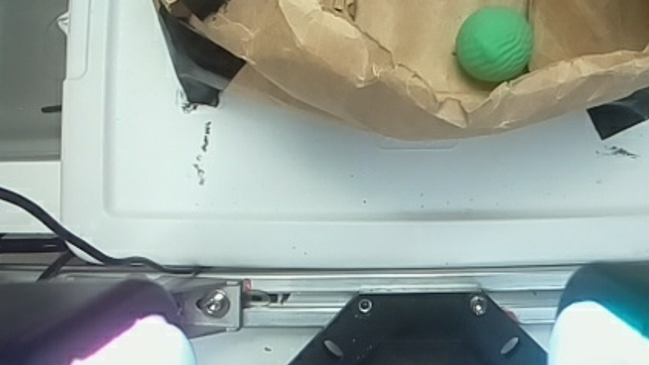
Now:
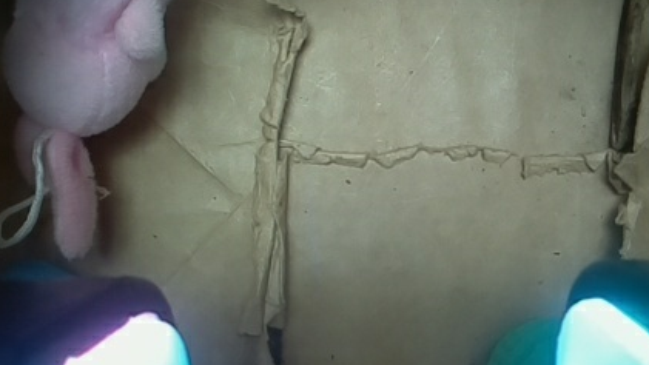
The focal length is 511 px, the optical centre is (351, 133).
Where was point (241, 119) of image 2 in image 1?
out of view
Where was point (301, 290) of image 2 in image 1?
[362, 4]
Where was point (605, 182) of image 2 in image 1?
out of view
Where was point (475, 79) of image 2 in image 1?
out of view
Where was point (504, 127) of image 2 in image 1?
out of view
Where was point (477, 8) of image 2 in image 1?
out of view
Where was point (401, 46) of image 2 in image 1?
out of view
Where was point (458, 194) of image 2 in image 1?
out of view
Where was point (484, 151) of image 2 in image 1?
out of view
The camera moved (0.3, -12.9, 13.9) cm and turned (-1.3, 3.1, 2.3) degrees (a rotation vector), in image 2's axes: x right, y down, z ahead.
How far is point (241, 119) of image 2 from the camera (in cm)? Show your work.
Same point in image 1: out of view, so can't triangulate
Estimated depth: about 15.6 cm
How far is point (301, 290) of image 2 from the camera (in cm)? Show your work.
Same point in image 1: (362, 4)
Lens distortion: small
Corrected for the turn = (362, 4) rotated by (1.3, -3.1, -2.3) degrees = (329, -8)
Shift in y = -8 - 290 = -298 px
Pixels from centre = -8 - 133 = -141 px
Depth = (focal length * move down - pixels from centre * move ahead) / shift = (511 * (-12.9) - (-141) * 13.9) / (-298) = (-6591.9 - (-1959.9)) / (-298) = -4632 / (-298) = 15.5 cm
